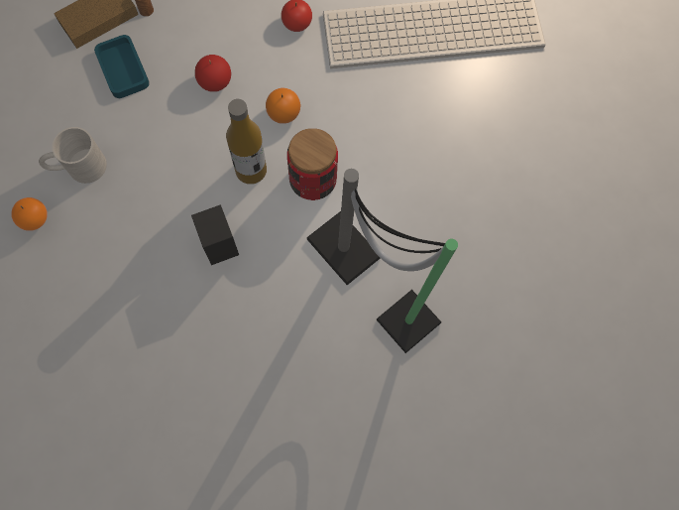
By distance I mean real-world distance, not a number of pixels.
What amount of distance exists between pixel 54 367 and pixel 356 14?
2.928 feet

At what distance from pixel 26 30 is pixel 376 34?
2.337 ft

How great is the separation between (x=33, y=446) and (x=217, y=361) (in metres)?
0.33

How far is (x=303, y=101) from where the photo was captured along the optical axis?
1.36m

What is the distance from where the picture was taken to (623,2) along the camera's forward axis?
145.0 cm

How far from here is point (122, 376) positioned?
3.880 ft

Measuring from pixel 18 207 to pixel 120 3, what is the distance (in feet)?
1.55

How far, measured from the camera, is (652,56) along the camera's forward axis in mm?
1412

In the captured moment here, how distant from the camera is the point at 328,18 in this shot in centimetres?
140.3

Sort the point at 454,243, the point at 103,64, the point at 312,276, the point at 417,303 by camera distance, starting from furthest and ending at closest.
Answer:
1. the point at 103,64
2. the point at 312,276
3. the point at 417,303
4. the point at 454,243

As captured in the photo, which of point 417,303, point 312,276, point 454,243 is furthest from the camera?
point 312,276

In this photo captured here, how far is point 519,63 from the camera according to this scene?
1.40 metres

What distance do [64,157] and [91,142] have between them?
0.285ft

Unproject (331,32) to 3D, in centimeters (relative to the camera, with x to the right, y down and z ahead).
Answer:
(-1.6, -44.6, 139.0)

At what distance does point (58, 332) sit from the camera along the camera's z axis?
1.20 metres

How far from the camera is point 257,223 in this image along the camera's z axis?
4.189ft

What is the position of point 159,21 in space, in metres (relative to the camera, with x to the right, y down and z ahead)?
(-0.369, -0.478, 1.408)

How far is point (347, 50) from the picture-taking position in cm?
137.8

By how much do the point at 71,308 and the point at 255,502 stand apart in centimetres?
46.8

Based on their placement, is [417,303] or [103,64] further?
[103,64]

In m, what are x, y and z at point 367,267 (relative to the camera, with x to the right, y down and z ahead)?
(0.050, 0.022, 1.243)

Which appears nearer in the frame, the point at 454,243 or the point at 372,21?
the point at 454,243
